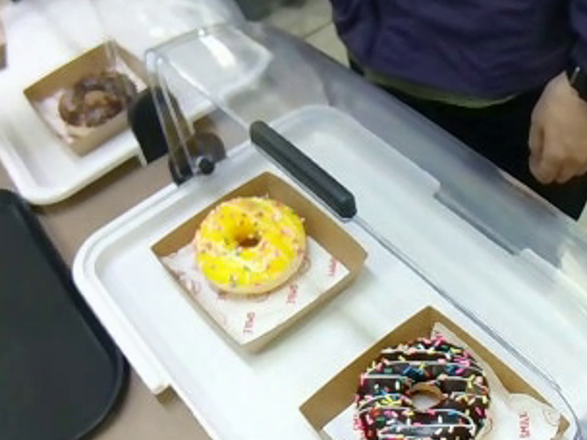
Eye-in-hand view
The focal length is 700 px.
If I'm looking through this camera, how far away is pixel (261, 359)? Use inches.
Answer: approximately 21.3 inches
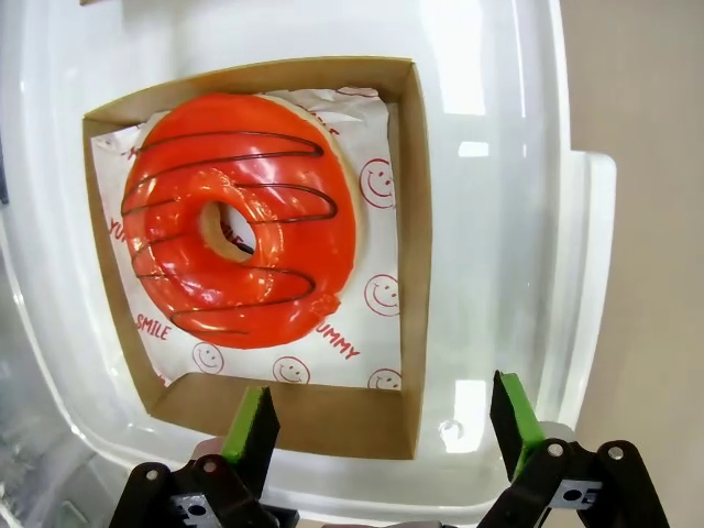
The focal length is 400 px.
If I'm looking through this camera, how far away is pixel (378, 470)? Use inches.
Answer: approximately 7.3 inches
